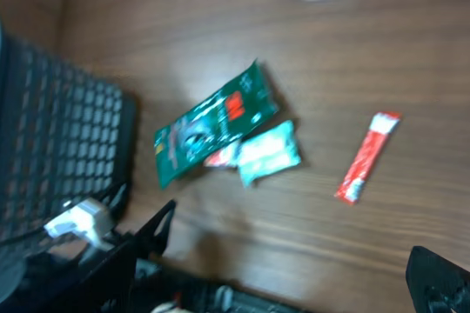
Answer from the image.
Lining my fingers up with the red-and-white packet at pixel [386, 118] takes a sideways move of 17.9 centimeters to the right.
The fingertips would draw level with the red-and-white packet at pixel [386, 118] after a forward move of 35.5 centimeters.
